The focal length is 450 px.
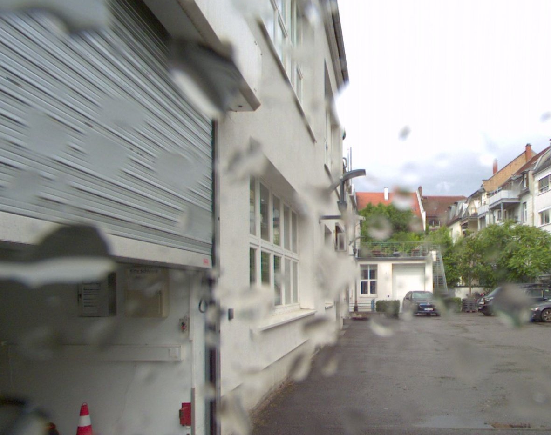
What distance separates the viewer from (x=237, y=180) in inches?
194

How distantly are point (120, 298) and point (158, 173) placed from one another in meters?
1.30

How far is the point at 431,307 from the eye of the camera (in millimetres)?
24433

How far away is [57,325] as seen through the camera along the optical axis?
170 inches

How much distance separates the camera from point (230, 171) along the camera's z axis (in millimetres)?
4711

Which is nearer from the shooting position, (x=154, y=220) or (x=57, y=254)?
(x=57, y=254)

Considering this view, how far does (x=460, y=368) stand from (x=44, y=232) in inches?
290

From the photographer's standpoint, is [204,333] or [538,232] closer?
[204,333]

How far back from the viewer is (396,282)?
32560 mm

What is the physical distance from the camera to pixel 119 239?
8.93 feet

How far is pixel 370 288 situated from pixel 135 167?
102ft

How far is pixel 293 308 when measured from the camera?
372 inches

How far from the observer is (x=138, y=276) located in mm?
4111

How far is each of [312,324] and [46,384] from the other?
19.0 ft

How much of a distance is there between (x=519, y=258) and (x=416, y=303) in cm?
1501

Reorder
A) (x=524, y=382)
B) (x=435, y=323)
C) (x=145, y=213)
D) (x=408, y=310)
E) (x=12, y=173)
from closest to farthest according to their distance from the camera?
(x=12, y=173) < (x=145, y=213) < (x=524, y=382) < (x=435, y=323) < (x=408, y=310)

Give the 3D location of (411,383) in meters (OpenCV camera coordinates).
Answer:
(2.05, 2.45, 6.29)

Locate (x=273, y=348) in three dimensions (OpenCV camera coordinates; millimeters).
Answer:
(-17, 1758, 6007)

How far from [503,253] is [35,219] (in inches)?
1546

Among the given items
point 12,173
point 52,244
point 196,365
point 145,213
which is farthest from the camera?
point 196,365

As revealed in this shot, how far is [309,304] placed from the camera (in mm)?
9681

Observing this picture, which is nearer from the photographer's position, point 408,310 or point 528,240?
point 408,310

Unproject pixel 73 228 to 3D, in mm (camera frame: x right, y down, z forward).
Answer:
(-944, 74, 2388)
